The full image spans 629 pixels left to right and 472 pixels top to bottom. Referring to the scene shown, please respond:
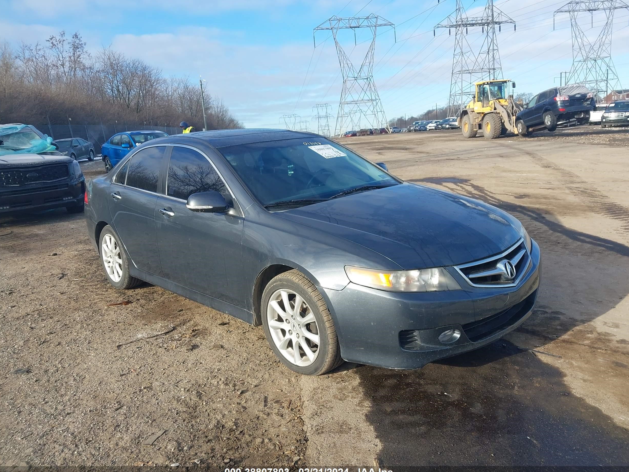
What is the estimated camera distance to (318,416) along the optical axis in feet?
9.80

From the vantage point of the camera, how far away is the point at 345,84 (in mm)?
64832

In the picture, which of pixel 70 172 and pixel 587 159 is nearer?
pixel 70 172

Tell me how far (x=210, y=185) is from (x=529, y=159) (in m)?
13.4

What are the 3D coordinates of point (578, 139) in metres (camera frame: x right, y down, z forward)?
(11.35, -4.16, 22.00)

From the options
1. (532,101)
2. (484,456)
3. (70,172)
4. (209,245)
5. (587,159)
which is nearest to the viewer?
(484,456)

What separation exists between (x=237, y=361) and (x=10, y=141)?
9835 mm

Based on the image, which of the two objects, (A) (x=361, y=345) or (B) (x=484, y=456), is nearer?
(B) (x=484, y=456)

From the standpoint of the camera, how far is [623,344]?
142 inches

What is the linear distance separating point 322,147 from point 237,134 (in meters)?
0.79

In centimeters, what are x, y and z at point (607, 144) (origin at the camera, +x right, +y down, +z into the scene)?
(1070, -336, 1872)

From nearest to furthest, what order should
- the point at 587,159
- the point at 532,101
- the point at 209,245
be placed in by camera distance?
the point at 209,245
the point at 587,159
the point at 532,101

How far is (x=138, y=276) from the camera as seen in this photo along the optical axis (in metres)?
5.00

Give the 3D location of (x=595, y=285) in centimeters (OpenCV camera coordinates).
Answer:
(261, 46, 476)

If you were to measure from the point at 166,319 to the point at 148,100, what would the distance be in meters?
77.0

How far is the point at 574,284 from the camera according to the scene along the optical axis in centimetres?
480

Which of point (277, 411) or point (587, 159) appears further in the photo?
point (587, 159)

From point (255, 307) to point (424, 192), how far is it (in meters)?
1.71

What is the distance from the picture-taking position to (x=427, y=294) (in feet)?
9.71

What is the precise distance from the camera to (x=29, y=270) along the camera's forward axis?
6441 millimetres

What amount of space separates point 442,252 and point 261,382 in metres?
1.47

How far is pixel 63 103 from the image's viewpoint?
149 ft

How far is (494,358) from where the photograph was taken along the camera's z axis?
351 centimetres
